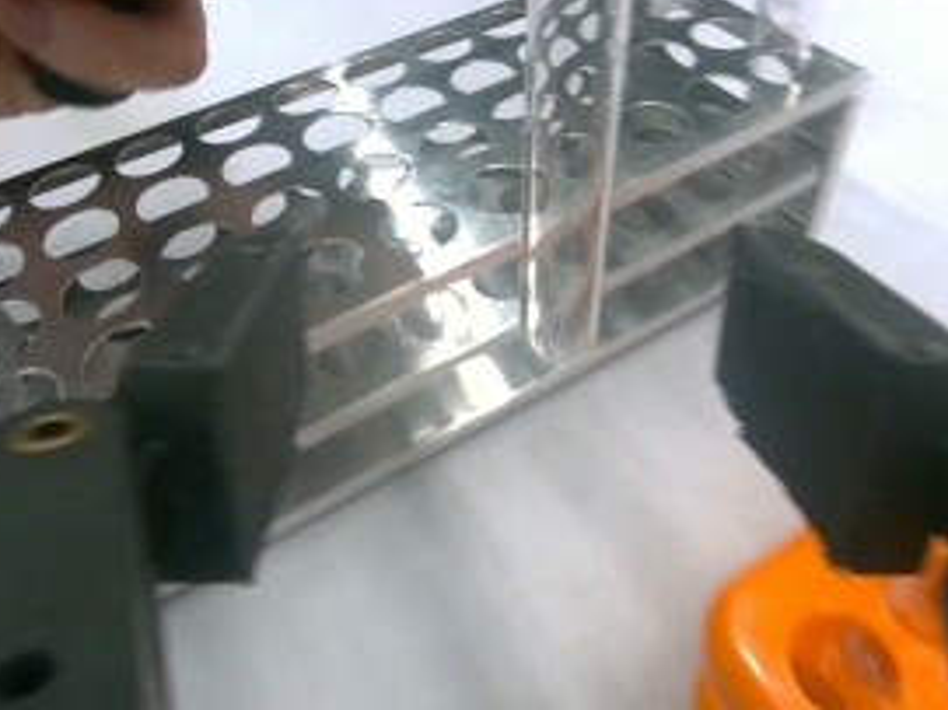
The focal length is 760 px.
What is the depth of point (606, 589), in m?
0.19
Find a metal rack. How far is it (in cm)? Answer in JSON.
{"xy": [362, 159], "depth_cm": 19.9}
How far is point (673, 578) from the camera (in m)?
0.19
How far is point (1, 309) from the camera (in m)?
0.17
